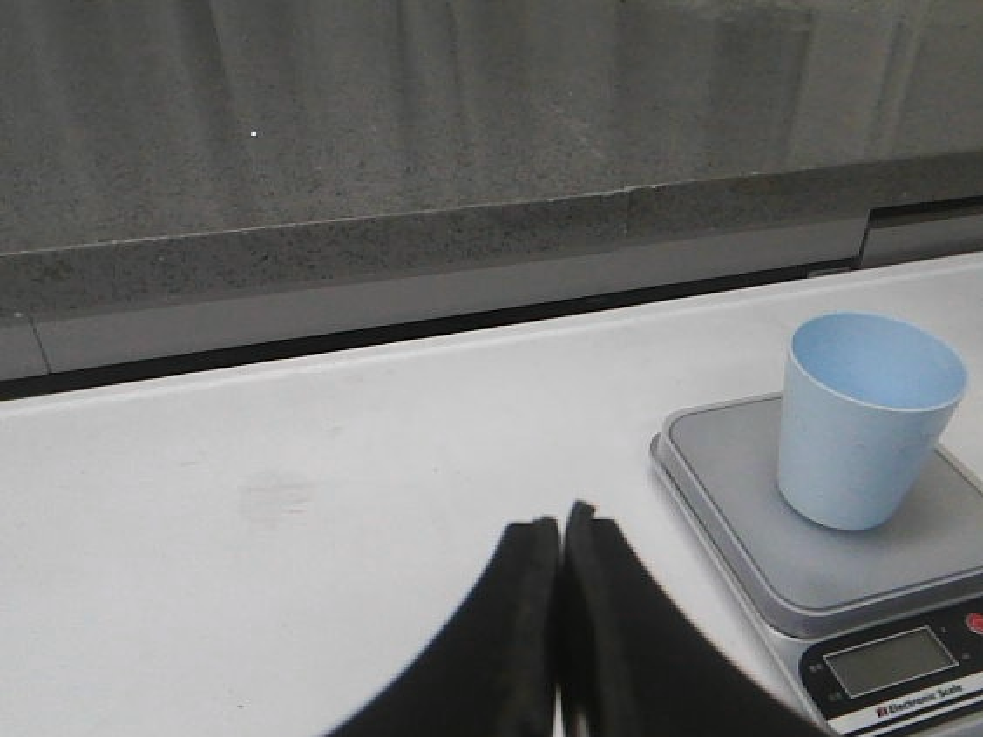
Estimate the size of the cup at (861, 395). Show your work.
True size ≈ 10.2 cm
Opposite edges: (799, 511), (901, 321)
Size in the image = √((901 − 799)² + (511 − 321)²) = 216 px
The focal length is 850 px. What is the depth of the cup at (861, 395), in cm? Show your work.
Depth = focal length × true size / size in the image = 850 × 10.2 / 216 = 40.1 cm
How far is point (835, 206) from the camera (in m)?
0.645
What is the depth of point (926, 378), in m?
0.394
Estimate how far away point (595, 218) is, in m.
0.578
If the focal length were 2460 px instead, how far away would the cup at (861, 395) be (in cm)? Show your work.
Depth = focal length × true size / size in the image = 2460 × 10.2 / 216 = 116.2 cm
